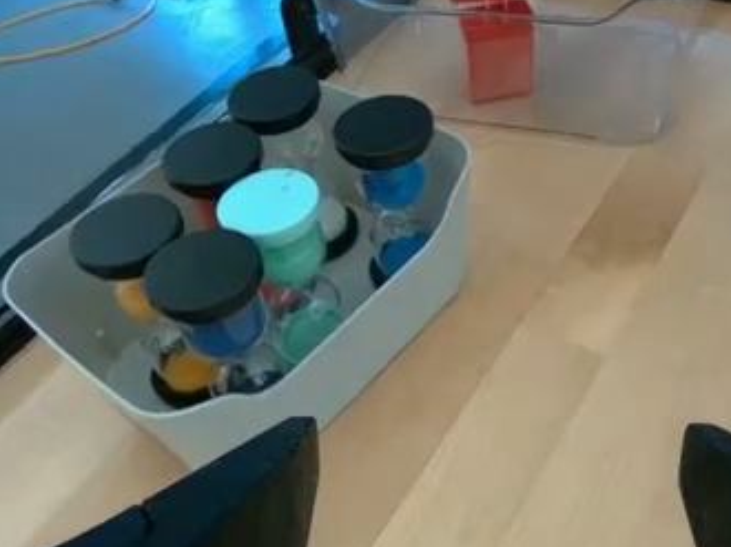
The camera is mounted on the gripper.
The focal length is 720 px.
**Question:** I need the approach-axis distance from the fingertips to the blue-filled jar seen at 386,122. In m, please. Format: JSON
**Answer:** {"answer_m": 0.244}

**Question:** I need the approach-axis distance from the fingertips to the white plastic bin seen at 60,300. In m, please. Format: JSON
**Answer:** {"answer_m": 0.229}

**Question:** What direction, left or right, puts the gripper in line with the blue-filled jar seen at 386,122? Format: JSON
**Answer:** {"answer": "left"}

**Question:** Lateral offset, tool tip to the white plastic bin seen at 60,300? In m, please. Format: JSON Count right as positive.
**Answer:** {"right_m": -0.188}

